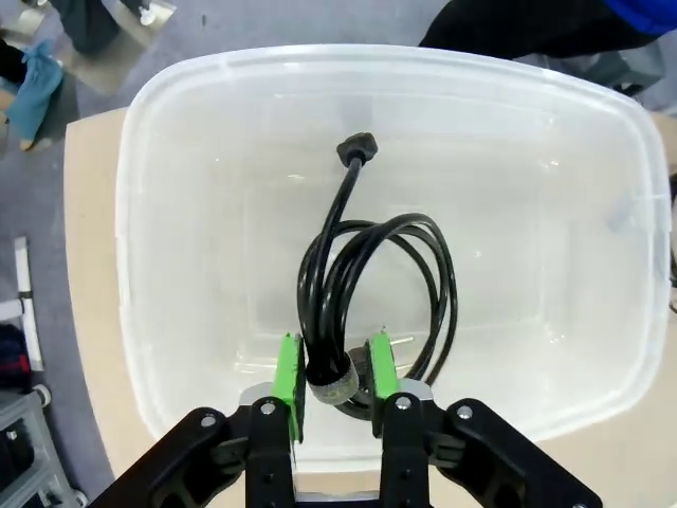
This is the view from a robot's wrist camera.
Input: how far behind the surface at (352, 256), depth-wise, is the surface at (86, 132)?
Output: Roughly 11.9cm.
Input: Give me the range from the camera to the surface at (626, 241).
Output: Roughly 21.8cm.
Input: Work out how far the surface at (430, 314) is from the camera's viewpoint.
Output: Roughly 28.7cm.
